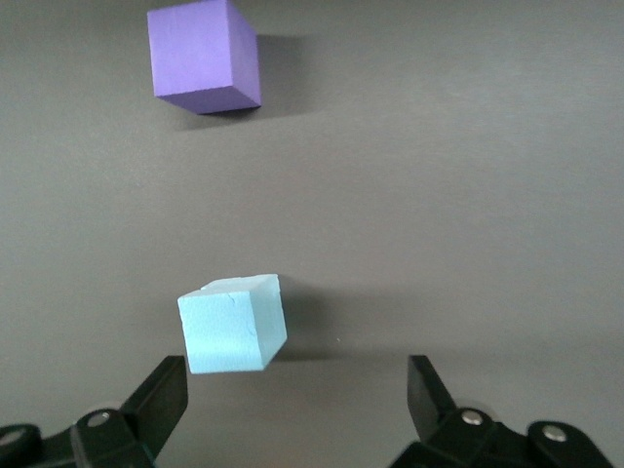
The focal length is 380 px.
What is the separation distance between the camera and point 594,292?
28.1 centimetres

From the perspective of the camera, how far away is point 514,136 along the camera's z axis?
28.3 centimetres

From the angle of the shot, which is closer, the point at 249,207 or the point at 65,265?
the point at 249,207

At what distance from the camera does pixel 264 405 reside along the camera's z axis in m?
0.342

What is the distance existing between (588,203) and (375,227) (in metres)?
0.157

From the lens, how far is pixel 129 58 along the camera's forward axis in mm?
338

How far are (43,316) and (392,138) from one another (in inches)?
15.11

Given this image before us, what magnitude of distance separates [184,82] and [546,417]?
14.73 inches

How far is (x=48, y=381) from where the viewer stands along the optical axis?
388mm

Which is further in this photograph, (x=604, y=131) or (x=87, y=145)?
(x=87, y=145)

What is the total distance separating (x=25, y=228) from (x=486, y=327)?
0.442 metres

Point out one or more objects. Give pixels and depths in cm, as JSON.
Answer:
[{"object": "purple cube", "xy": [204, 56], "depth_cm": 25.9}, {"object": "blue block", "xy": [234, 323], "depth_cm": 27.1}]

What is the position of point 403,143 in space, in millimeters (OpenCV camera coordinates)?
(70, -73, 299)

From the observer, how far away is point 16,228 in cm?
37.9

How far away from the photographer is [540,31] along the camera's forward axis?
0.897 ft

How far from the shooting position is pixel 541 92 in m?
0.277

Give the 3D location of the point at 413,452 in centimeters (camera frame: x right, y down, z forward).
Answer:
(2.3, 5.0, 8.5)

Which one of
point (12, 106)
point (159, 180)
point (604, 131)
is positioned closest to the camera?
point (604, 131)
